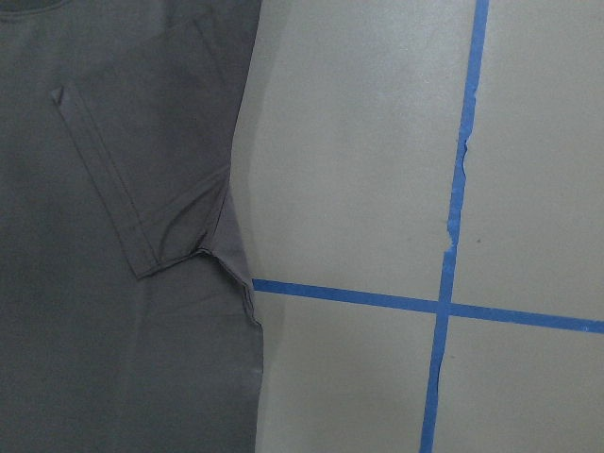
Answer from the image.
What's the camera's distance to the spot at x=567, y=106? [inches] Roughly is fine. Answer in JSON.
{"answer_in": 14}
Judge whether the spot at x=560, y=338 lies more than 20 inches away from the camera. Answer in JSON.
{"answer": false}
In this picture, how far from the camera is the spot at x=263, y=245? [inches] Roughly is fine. Answer in JSON.
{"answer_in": 14}
Estimate the distance that separates the spot at x=263, y=245 and the spot at x=167, y=276. [inches] Roughly is fine. Answer in JSON.
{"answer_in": 3}
Quick check: how far is the spot at x=567, y=106 from the spot at x=58, y=438? [inches] Roughly is fine. Answer in JSON.
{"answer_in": 20}
